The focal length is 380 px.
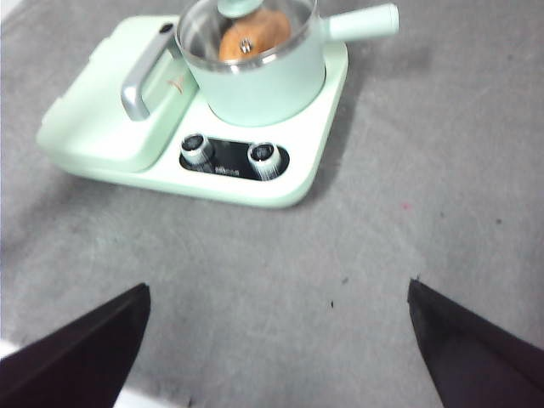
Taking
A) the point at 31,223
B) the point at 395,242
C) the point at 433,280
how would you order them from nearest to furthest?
the point at 433,280 < the point at 395,242 < the point at 31,223

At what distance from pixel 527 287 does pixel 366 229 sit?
153 mm

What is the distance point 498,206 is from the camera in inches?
15.52

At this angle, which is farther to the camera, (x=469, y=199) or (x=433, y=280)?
(x=469, y=199)

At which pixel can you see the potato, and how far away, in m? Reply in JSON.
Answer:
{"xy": [253, 35], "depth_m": 0.401}

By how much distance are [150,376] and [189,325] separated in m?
0.059

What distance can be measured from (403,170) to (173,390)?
33.4 centimetres

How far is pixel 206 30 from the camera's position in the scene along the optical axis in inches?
16.99

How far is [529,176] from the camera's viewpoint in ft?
1.326

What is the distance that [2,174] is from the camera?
1.936 ft

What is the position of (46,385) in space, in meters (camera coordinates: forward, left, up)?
(0.076, 0.046, -0.036)

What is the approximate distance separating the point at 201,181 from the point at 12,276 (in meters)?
0.280

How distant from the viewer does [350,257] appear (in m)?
0.399

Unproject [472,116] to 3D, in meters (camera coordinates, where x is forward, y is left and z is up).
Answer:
(0.460, -0.231, 0.104)

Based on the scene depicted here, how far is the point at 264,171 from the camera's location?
1.321 feet

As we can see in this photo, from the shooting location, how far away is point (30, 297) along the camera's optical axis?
45.9 centimetres

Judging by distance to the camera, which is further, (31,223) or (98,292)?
(31,223)

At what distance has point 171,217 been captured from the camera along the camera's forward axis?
1.567 feet
